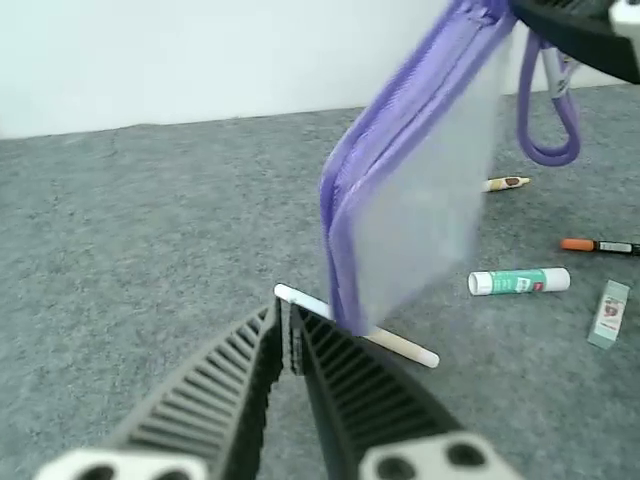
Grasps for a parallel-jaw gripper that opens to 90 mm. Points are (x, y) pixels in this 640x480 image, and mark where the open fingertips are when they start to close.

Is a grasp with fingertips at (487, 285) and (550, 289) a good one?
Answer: No

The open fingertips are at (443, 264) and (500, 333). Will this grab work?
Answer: No

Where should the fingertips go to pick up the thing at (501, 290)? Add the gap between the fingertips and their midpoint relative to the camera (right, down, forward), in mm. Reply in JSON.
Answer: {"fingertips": [[511, 266], [525, 306]], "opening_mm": 41, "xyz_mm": [172, 39, 390]}

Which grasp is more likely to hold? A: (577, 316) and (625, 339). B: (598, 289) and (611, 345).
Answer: A

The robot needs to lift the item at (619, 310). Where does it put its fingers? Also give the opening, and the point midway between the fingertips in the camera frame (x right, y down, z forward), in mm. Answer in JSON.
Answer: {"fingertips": [[581, 304], [629, 327]], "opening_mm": 39, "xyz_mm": [237, 62, 374]}

